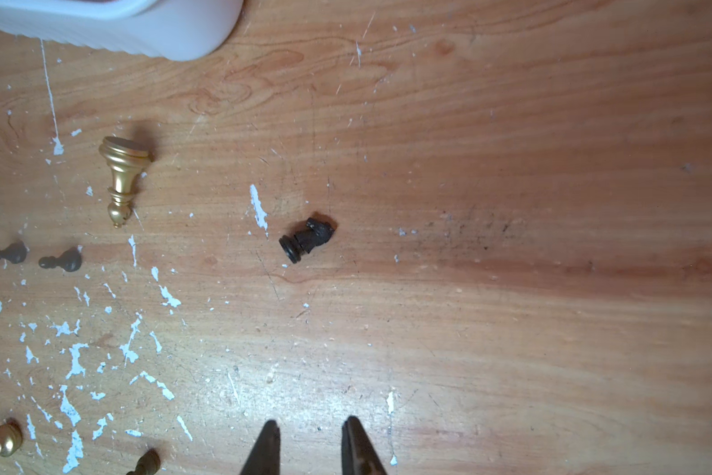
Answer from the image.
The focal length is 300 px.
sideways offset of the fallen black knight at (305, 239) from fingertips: 6 millimeters left
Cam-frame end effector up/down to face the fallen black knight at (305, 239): up
